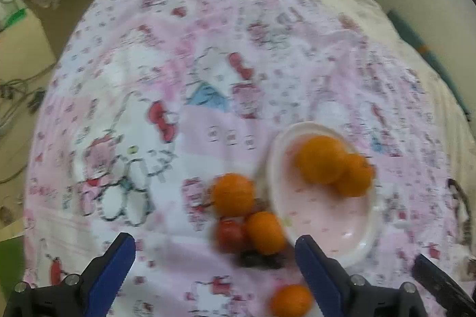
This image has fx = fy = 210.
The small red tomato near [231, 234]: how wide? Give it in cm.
Roughly 2.9 cm.
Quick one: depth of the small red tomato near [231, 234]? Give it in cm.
Roughly 19.0 cm.
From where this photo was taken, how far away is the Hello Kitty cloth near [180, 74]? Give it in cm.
Roughly 24.2 cm.
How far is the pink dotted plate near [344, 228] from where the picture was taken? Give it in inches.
Roughly 9.6 in.
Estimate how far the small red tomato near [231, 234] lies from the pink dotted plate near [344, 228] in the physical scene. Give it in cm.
Roughly 17.4 cm.
